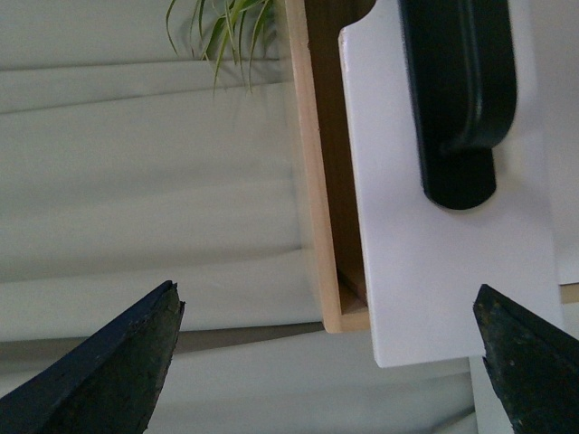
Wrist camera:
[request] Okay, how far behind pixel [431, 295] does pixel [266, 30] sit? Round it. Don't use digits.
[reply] Thirty-four centimetres.
